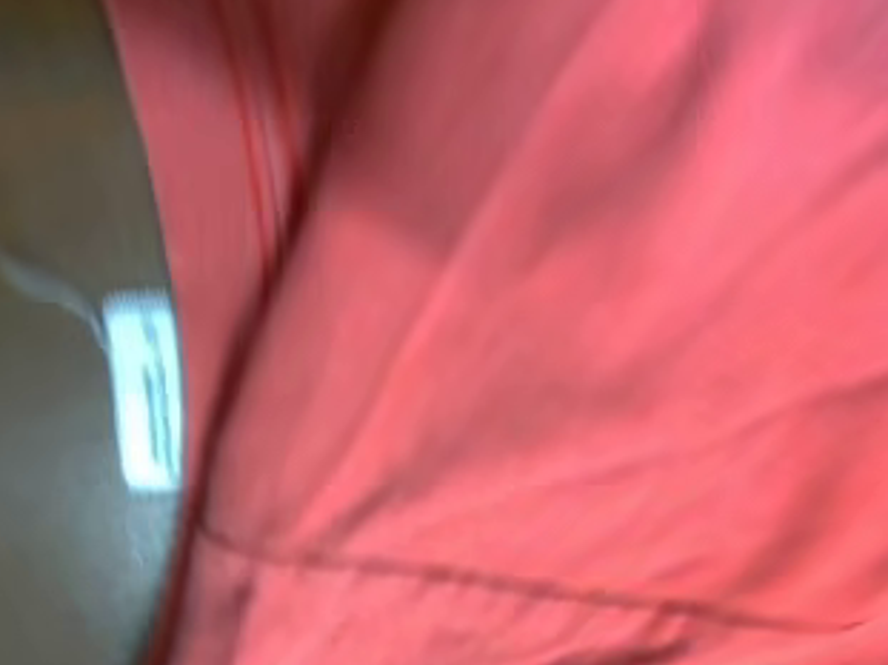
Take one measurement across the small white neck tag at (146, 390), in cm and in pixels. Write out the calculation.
Physical size: about 3.5 cm
Edge pixels: (135, 293), (159, 491)
Size in pixels = sqrt((159 - 135)^2 + (491 - 293)^2) = 199 px
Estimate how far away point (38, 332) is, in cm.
14.7
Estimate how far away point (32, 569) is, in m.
0.164
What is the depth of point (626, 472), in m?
0.176
